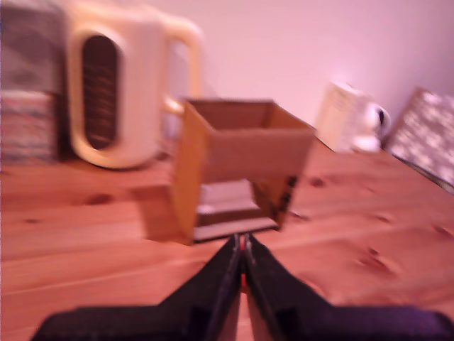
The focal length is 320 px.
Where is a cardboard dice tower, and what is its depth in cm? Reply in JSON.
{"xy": [242, 153], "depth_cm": 39.3}
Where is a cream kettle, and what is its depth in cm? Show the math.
Position in the image: (120, 40)
Opposite edges: (69, 83), (201, 85)
Span in the image = sqrt((201 - 69)^2 + (85 - 83)^2) = 132 px
Physical span: about 19.9 cm
Distance = focal length * physical span / span in the image = 320 * 19.9 / 132 = 48.2 cm
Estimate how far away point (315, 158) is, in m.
0.757
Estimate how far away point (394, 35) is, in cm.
77.5
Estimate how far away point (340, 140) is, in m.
0.792
